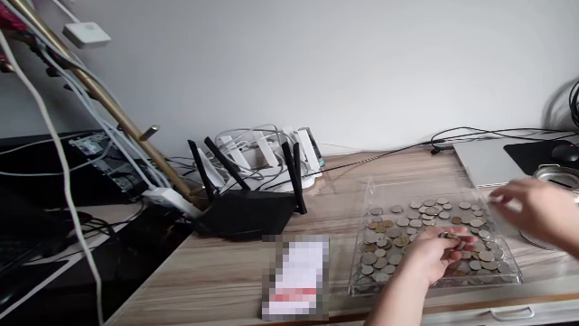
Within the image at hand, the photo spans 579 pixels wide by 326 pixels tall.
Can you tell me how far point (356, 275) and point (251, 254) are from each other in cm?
22.8

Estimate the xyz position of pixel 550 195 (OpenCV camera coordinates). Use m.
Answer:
(0.285, 0.056, 0.243)

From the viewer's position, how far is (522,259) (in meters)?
0.356

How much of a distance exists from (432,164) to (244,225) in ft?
1.550

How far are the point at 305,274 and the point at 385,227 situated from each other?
0.167 m

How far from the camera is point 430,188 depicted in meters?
0.589

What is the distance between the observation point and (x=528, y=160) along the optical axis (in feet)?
1.710

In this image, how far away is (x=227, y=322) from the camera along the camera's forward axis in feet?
1.612

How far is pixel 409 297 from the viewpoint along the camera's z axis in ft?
1.079

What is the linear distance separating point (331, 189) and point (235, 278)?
0.357 meters

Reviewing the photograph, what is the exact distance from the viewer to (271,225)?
63.5 cm

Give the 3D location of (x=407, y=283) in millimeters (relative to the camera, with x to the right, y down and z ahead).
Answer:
(140, 197, 333)

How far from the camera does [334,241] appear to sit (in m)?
0.551

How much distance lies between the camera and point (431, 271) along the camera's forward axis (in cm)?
34.5

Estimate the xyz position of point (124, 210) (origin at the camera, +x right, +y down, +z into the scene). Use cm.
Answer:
(-43.6, 17.7, 110.1)

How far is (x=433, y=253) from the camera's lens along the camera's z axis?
0.350 meters
